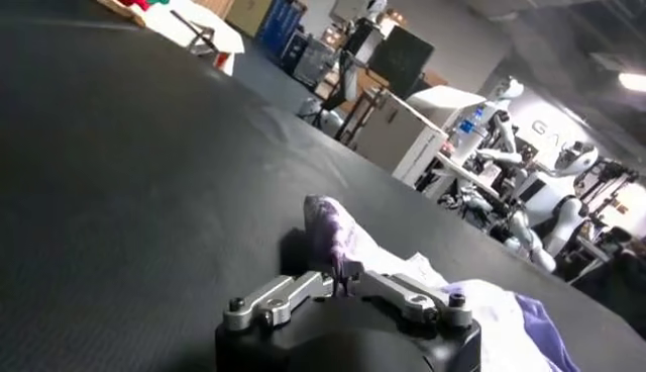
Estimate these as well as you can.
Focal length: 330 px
So how far away from us is the surface at (560, 57) in this picture in cm? Around 567.4 centimeters.
What depth would a depth sensor at the camera report for the shirt located at (328, 227) in cm? Around 25.8 centimeters.
Estimate the distance from the camera to the surface at (258, 221). I need it in cm. Around 26.0 centimeters.
checking depth order, the surface at (306, 190) or the surface at (511, 56) nearer the camera? The surface at (306, 190).
Camera-to-surface at (248, 330) range in cm? Around 14.7 centimeters.
What's the camera's distance to the surface at (88, 333) in cm? Around 13.1 centimeters.
